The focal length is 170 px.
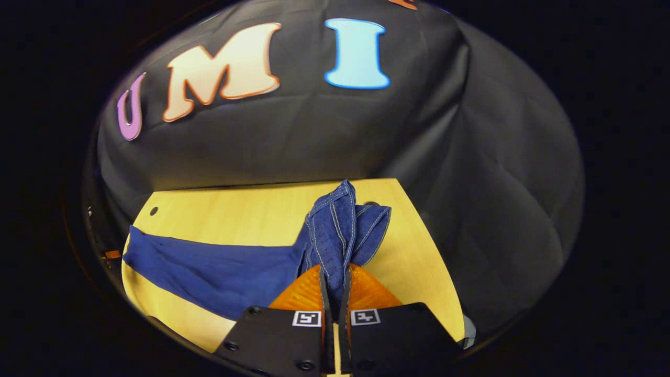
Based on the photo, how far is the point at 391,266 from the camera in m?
0.212

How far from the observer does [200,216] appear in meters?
0.257

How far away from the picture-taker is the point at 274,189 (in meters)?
0.329

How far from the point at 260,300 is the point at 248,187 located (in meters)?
0.260

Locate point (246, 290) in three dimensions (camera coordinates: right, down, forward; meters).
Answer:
(-0.116, 0.144, 0.158)

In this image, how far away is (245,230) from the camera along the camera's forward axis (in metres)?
0.248

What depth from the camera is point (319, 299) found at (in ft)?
0.261

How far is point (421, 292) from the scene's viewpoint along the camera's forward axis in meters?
0.176

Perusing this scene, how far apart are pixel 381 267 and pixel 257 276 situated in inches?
6.83

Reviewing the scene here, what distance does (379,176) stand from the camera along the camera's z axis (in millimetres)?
384

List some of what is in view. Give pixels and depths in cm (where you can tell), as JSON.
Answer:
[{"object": "jeans", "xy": [335, 236]}, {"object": "table", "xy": [235, 214], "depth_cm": 27.1}]

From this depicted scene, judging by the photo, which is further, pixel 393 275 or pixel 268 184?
pixel 268 184

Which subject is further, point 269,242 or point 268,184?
point 268,184

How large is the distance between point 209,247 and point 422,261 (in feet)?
1.145

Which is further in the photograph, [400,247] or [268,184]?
[268,184]

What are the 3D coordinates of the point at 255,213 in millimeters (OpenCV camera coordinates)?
(-145, 44, 277)

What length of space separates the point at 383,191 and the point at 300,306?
0.305 m

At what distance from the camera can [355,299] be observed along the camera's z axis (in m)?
0.078
